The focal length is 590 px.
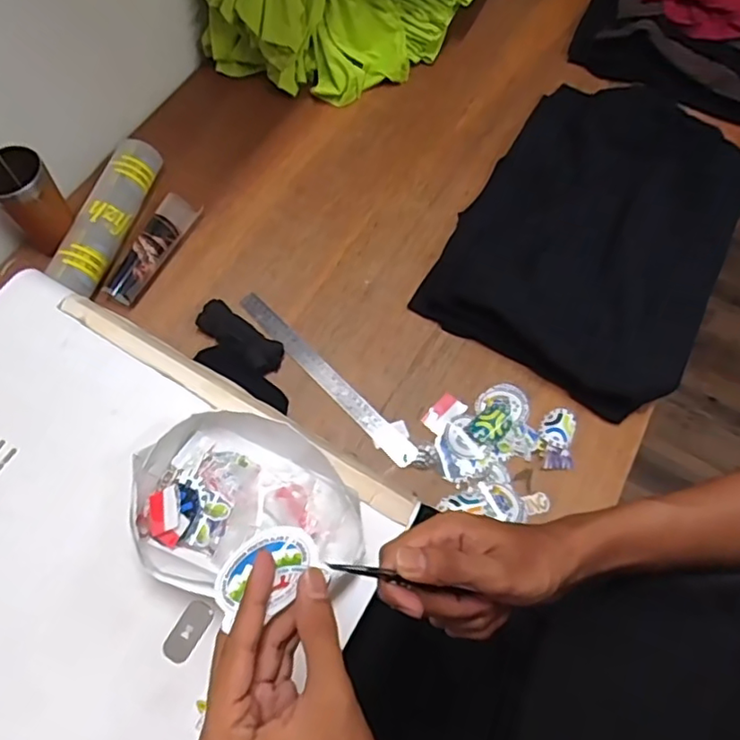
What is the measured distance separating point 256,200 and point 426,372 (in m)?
0.384

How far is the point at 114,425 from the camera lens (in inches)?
22.72

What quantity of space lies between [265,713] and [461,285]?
0.589 meters

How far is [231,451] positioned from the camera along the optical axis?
0.566m

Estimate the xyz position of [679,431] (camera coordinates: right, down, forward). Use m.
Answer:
(0.833, 0.165, 1.601)

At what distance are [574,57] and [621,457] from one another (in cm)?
71.4

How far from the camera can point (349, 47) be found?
37.84 inches

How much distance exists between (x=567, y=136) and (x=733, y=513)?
0.706 m

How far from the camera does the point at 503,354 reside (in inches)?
31.39

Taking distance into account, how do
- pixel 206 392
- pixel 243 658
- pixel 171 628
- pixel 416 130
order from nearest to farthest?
1. pixel 243 658
2. pixel 171 628
3. pixel 206 392
4. pixel 416 130

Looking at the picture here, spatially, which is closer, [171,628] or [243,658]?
[243,658]

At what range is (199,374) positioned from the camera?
60.7cm

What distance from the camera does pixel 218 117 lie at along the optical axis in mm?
963

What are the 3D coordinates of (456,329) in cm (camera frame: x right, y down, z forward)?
(11.8, -5.6, 80.5)

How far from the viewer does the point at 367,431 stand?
757 mm

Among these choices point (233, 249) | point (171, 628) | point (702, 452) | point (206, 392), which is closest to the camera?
point (171, 628)

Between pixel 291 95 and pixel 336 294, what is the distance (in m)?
0.396

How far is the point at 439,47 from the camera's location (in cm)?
100.5

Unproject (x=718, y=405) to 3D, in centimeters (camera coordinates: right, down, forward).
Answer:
(96.5, 9.8, 165.0)

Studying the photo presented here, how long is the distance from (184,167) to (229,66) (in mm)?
234

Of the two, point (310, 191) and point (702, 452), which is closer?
point (310, 191)

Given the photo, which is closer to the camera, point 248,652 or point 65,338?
point 248,652

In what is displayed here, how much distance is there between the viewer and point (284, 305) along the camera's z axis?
2.729 feet
